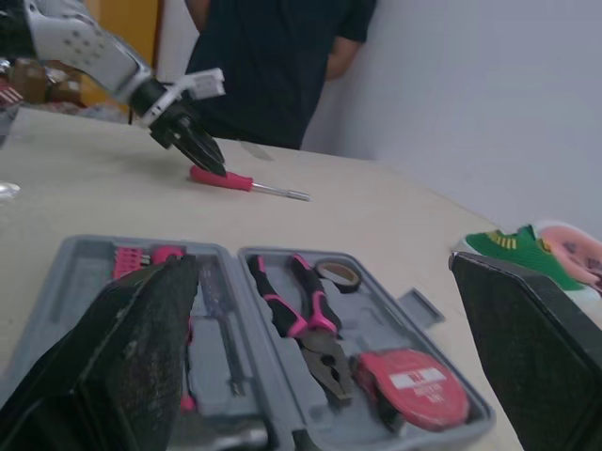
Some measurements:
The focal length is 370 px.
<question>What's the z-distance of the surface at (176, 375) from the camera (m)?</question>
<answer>Approx. 0.081 meters.</answer>
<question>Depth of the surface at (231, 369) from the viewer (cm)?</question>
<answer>Approx. 19.9 centimeters.</answer>
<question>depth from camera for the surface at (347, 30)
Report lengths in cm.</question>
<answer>Approx. 100.3 centimeters.</answer>
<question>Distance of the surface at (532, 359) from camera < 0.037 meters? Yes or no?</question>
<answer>No.</answer>
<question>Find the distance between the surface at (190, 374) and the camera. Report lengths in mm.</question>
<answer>Approx. 189 millimeters.</answer>
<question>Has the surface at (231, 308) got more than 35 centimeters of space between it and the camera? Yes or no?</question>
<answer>No.</answer>
